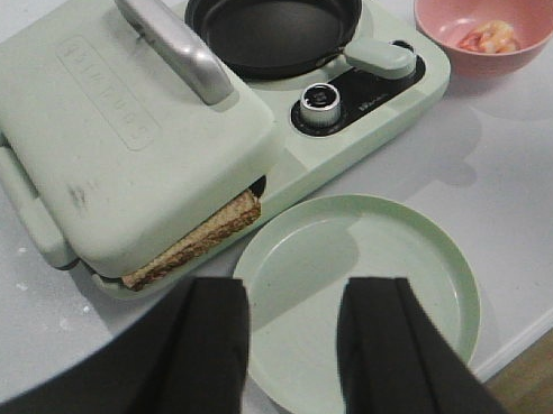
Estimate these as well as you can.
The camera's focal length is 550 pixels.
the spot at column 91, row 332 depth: 44.0cm
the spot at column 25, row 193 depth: 41.8cm
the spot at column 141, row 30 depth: 44.5cm
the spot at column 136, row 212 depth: 36.9cm
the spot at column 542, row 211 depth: 45.8cm
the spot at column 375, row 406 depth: 7.8cm
